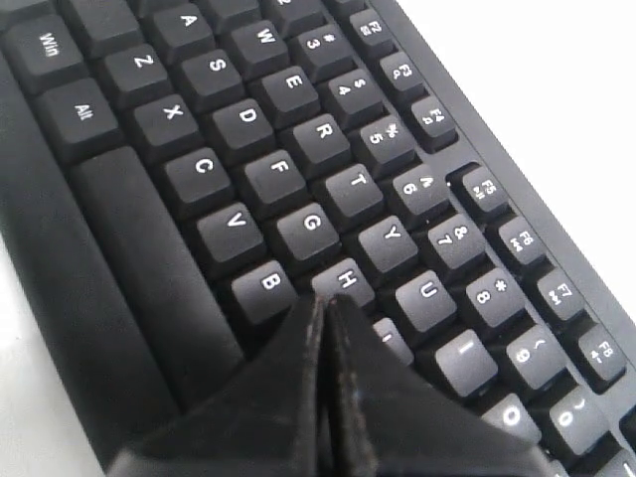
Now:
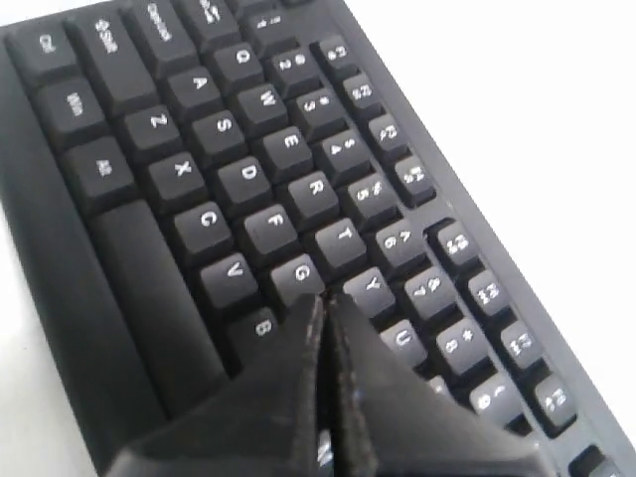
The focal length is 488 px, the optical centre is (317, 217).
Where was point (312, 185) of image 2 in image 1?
[320, 129]
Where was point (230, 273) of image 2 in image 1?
[230, 224]
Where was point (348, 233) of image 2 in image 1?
[362, 179]
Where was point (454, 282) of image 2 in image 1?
[483, 230]
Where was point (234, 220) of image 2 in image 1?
[233, 167]
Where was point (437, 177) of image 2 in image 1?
[459, 119]
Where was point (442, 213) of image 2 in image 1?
[466, 157]
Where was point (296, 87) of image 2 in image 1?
[297, 24]
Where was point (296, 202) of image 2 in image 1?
[302, 147]
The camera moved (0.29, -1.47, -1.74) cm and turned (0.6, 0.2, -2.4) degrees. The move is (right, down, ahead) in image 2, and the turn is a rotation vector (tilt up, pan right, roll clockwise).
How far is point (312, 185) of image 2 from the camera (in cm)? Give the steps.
Same point in image 1: (320, 129)
Lens distortion: small
With the camera's turn undone = (320, 129) rotated by (-0.6, -0.2, 2.4) degrees = (322, 134)
Disparity in y = 134 - 185 = -51 px
Pixels from centre = 134 - 217 = -83 px
Depth = (focal length * move down - pixels from centre * move ahead) / disparity = (488 * (-1.47) - (-83) * (-1.74)) / (-51) = (-717.36 - 144.42) / (-51) = -861.78 / (-51) = 16.9 cm
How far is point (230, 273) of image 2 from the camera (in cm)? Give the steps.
Same point in image 1: (230, 224)
Lens distortion: small
With the camera's turn undone = (230, 224) rotated by (-0.6, -0.2, 2.4) degrees = (228, 225)
Disparity in y = 225 - 273 = -48 px
Pixels from centre = 225 - 217 = 8 px
Depth = (focal length * move down - pixels from centre * move ahead) / disparity = (488 * (-1.47) - 8 * (-1.74)) / (-48) = (-717.36 - (-13.92)) / (-48) = -703.44 / (-48) = 14.7 cm
